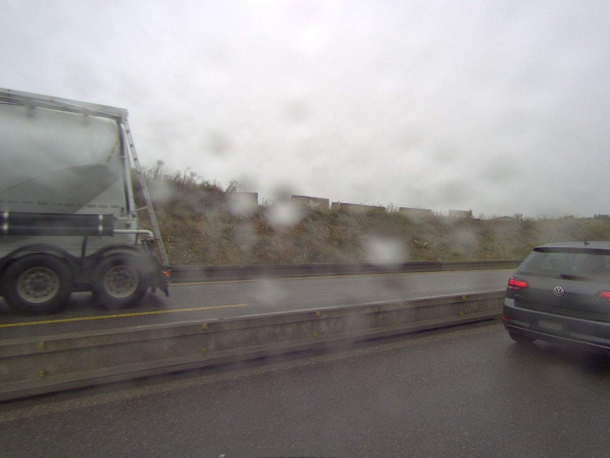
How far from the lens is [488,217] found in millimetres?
37182

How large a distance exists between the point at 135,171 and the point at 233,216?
12.2m

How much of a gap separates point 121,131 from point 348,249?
1573 cm

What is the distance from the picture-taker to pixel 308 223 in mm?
21611

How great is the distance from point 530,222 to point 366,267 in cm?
3216

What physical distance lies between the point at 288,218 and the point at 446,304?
51.5 feet

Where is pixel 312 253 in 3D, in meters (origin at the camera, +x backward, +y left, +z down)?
(-19.76, -0.39, 1.22)

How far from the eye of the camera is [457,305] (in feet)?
21.4

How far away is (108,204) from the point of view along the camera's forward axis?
716 cm

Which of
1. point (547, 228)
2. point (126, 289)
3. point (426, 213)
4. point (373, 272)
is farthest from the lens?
point (547, 228)

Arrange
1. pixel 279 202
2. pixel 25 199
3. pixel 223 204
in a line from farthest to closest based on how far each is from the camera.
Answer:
1. pixel 279 202
2. pixel 223 204
3. pixel 25 199

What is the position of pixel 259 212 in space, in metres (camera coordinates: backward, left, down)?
(-20.92, 2.52, -0.87)

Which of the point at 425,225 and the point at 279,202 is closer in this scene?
the point at 279,202

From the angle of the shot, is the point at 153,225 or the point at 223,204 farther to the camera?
the point at 223,204

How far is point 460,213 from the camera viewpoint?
3682 centimetres

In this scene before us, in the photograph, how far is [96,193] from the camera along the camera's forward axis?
23.0 feet

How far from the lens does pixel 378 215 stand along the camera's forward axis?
86.3ft

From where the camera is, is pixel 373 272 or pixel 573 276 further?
pixel 373 272

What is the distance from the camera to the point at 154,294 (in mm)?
7686

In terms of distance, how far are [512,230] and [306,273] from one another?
29.5 meters

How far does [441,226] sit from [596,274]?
2626cm

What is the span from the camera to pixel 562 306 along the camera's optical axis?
13.1 ft

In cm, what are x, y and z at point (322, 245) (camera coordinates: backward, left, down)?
(-2018, -93, 84)
